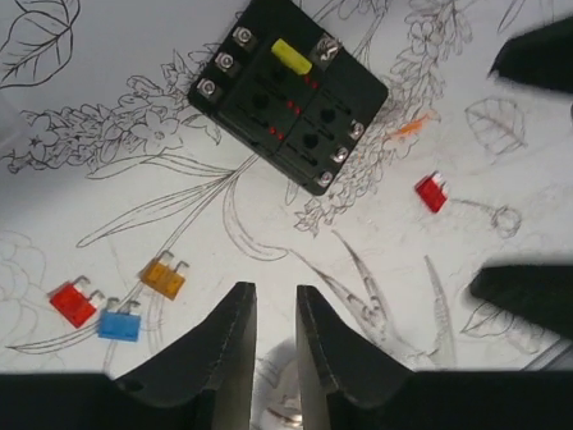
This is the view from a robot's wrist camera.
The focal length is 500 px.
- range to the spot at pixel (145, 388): 7 cm
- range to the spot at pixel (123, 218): 24 cm
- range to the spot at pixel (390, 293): 29 cm
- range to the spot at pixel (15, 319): 23 cm
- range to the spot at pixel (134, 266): 24 cm
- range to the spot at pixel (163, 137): 24 cm
